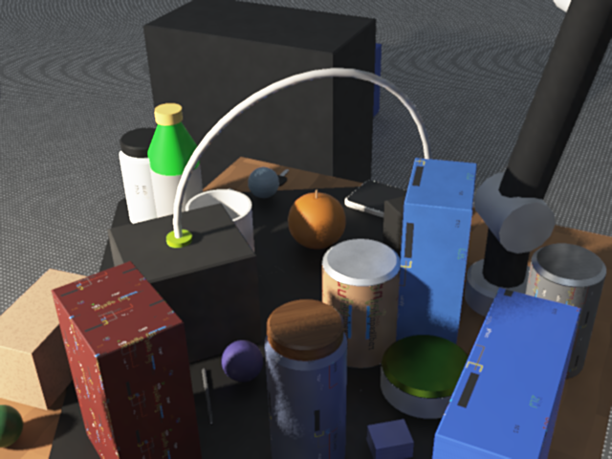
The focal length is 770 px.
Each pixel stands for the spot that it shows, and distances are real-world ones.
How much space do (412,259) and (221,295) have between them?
0.19 meters

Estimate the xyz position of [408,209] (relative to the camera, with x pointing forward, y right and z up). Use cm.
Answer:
(68.8, 9.2, 1.8)

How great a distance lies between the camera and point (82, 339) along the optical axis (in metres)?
0.56

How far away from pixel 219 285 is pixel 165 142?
0.22 metres

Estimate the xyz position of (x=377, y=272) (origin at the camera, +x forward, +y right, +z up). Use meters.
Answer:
(0.712, 0.066, -0.039)

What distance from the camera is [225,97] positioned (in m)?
2.09

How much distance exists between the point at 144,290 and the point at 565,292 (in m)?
0.37

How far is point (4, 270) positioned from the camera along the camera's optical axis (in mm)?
2515

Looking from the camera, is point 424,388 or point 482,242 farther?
point 482,242

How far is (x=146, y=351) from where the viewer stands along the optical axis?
56.3 cm

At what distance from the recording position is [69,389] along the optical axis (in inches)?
29.37

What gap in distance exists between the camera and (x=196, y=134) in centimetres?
220.2

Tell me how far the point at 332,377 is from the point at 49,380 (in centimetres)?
29.1

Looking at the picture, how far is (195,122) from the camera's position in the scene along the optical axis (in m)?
2.18

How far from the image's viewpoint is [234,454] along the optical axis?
2.217 feet

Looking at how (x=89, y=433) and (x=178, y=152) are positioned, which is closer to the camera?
(x=89, y=433)

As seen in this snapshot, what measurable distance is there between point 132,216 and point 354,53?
3.859ft

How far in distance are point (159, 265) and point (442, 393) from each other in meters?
0.28

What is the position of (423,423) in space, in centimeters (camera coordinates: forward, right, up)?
(70.3, 10.7, -17.7)

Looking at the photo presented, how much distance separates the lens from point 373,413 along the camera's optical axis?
713mm

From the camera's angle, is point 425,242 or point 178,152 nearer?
point 425,242

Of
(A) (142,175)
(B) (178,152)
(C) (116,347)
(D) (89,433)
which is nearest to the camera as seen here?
(C) (116,347)

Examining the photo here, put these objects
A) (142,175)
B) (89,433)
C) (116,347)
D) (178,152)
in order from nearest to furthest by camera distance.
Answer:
(116,347) → (89,433) → (178,152) → (142,175)
